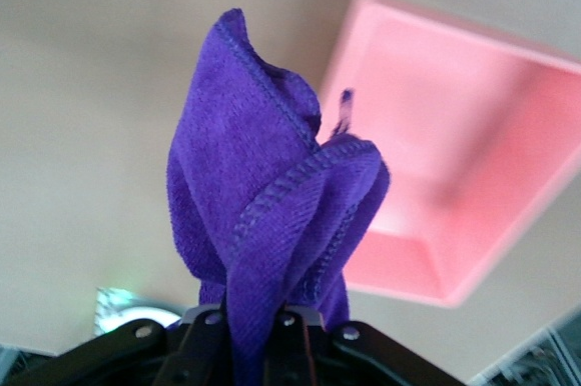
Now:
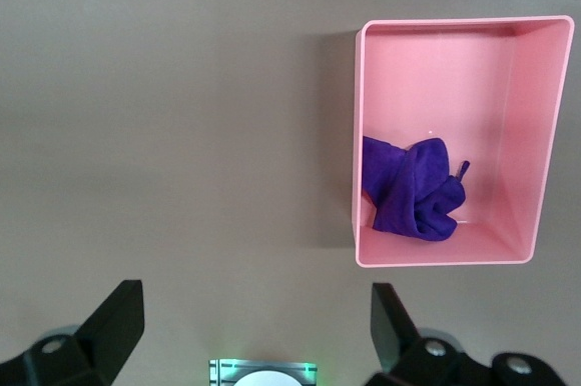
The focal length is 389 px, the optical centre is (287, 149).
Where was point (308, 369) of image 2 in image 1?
hidden
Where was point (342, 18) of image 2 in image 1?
out of view
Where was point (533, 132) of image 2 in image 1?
[515, 185]
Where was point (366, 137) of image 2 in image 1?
hidden
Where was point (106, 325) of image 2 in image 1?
on the gripper
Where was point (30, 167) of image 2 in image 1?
out of view
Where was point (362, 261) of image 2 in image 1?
hidden
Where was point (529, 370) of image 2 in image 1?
on the gripper
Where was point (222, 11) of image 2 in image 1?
out of view
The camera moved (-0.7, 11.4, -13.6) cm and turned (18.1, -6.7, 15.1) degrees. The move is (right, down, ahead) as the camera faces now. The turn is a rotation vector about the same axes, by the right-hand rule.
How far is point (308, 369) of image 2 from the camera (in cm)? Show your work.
In image 1: hidden, so can't triangulate
Estimated depth ≈ 71.0 cm
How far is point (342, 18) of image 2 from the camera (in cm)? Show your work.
In image 1: out of view, so can't triangulate
Estimated depth ≈ 52.9 cm
